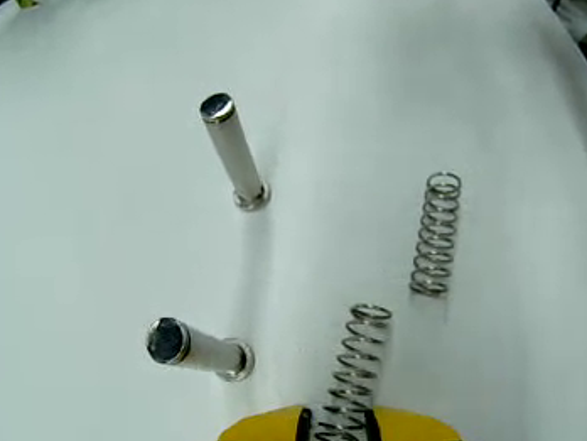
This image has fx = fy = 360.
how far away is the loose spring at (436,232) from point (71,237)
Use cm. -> 18.5 cm.
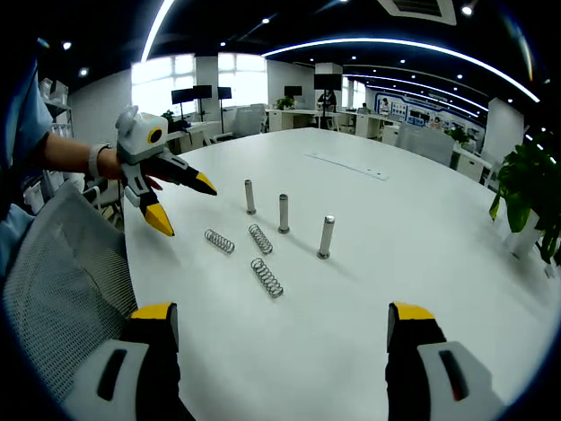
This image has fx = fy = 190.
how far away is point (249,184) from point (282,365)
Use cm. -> 25.2 cm.
